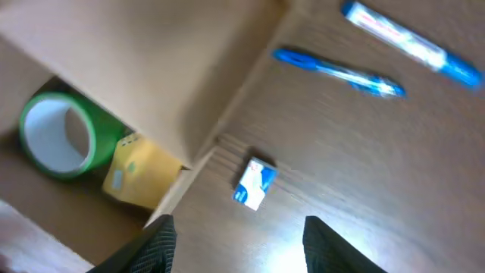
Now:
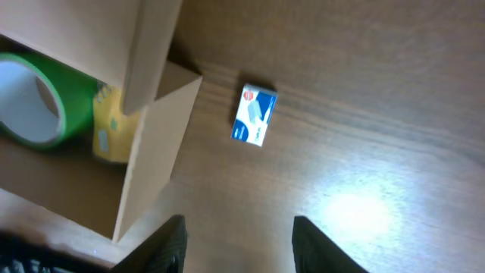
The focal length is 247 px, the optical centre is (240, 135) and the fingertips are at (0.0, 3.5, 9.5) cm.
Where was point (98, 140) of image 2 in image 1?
[112, 179]
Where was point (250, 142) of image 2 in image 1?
[247, 205]
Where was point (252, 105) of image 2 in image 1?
[256, 175]
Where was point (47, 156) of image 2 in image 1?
[59, 184]
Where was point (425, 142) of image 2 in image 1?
[386, 228]
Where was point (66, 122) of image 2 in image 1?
[92, 159]
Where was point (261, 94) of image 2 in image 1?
[265, 168]
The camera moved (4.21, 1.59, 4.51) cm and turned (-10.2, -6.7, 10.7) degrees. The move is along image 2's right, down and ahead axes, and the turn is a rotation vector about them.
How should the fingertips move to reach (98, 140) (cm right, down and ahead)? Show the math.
In image 1: (112, 179)
Lens distortion: small
Without the rotation = (112, 179) rotated by (10.2, 6.7, -10.7) degrees = (154, 152)
Disparity in x = 154 - 98 = 56 px
Pixels from centre = 154 - 240 = -86 px
Depth = (focal length * move right - pixels from centre * move ahead) / disparity = (247 * 4.21 - (-86) * 4.51) / 56 = (1039.87 - (-387.86)) / 56 = 1427.73 / 56 = 25.5 cm
Right of the camera = (x - centre x) * depth / focal length = (98 - 240) * 25.5 / 247 = -14.7 cm
Down from the camera = (y - centre y) * depth / focal length = (140 - 135) * 25.5 / 247 = 0.5 cm
Offset = (right, down, depth) - fingertips = (-14.7, 0.5, 25.5) - (0.0, 3.5, 9.5) = (-14.7, -3.0, 16.0) cm
Is that point where the fingertips would close? no
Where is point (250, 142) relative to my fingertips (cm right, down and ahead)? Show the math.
In image 1: (247, 205)
Lens distortion: small
Without the rotation = (247, 205) rotated by (10.2, 6.7, -10.7) degrees = (284, 155)
Disparity in x = 284 - 250 = 34 px
Pixels from centre = 284 - 240 = 44 px
Depth = (focal length * move right - pixels from centre * move ahead) / disparity = (247 * 4.21 - 44 * 4.51) / 34 = (1039.87 - 198.44) / 34 = 841.43 / 34 = 24.7 cm
Right of the camera = (x - centre x) * depth / focal length = (250 - 240) * 24.7 / 247 = 1.0 cm
Down from the camera = (y - centre y) * depth / focal length = (142 - 135) * 24.7 / 247 = 0.7 cm
Offset = (right, down, depth) - fingertips = (1.0, 0.7, 24.7) - (0.0, 3.5, 9.5) = (1.0, -2.8, 15.2) cm
Is that point where the fingertips would close? no
